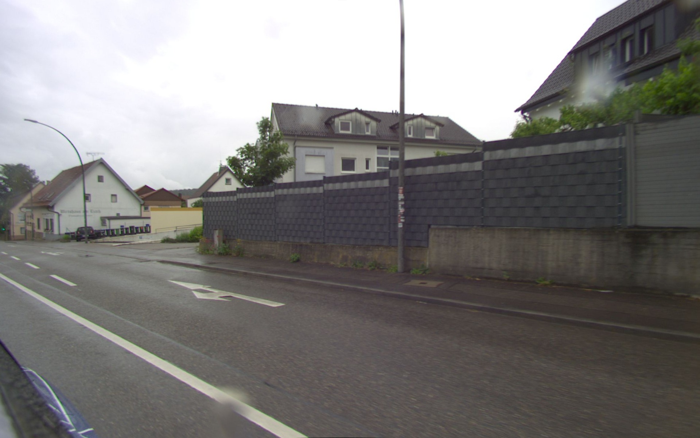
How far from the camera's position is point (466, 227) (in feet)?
27.3

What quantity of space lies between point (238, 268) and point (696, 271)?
35.9ft

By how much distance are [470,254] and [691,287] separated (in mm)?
3603

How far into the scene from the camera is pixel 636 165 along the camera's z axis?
630cm

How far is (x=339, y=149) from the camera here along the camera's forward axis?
87.0 feet

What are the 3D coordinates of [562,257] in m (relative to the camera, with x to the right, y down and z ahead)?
(4.14, 0.73, 6.92)

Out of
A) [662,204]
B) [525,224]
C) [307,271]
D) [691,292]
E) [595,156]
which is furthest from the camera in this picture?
[307,271]

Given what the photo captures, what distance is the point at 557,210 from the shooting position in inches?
279

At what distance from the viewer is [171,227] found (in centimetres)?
3691

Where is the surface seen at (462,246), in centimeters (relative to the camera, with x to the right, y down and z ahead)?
(268, 63, 825)

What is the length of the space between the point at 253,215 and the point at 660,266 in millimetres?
11835

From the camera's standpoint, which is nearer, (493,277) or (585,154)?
(585,154)

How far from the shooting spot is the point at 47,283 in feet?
32.7

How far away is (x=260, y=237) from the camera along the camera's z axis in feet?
44.9

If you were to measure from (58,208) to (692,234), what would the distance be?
189 ft

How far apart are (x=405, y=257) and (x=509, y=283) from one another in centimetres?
250

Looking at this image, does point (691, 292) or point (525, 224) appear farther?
point (525, 224)

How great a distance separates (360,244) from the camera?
34.1 feet

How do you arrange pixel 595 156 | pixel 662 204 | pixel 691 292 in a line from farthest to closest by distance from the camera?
pixel 595 156
pixel 662 204
pixel 691 292

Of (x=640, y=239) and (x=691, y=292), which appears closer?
(x=691, y=292)

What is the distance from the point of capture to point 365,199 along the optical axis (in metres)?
10.3

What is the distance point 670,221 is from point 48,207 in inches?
2256

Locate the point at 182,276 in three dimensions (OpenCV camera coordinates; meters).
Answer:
(-5.06, 1.76, 11.31)
